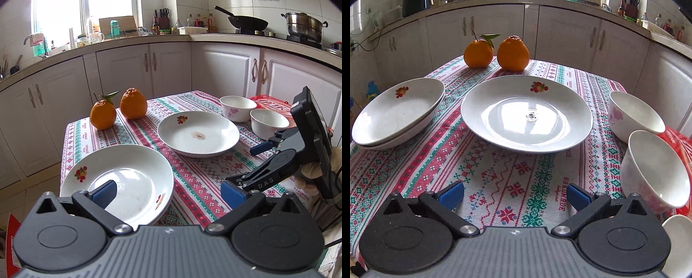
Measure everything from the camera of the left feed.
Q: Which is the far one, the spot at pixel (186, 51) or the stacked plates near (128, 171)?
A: the spot at pixel (186, 51)
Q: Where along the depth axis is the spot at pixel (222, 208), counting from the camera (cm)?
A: 21.1 cm
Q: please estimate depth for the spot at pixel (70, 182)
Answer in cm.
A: 21.9 cm
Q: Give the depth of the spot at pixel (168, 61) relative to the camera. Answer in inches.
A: 44.5 in
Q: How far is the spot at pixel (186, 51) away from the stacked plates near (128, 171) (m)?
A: 1.192 m
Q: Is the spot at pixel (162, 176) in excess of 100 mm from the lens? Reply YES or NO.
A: YES
